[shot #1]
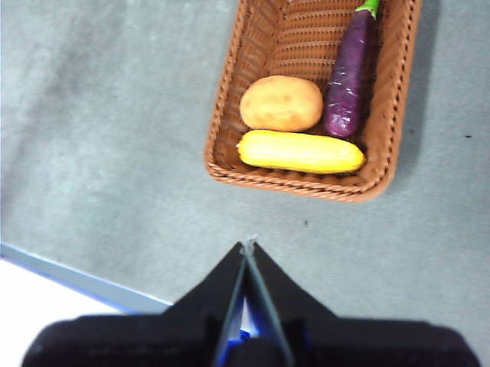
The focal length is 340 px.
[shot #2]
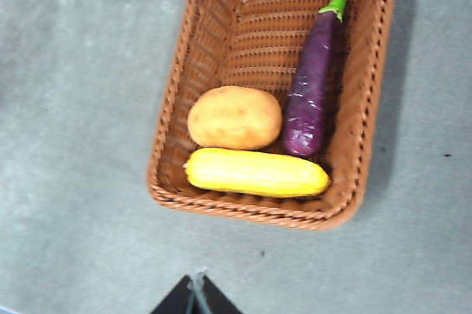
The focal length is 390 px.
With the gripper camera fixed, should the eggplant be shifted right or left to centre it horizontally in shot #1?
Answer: left
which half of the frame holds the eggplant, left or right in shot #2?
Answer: right
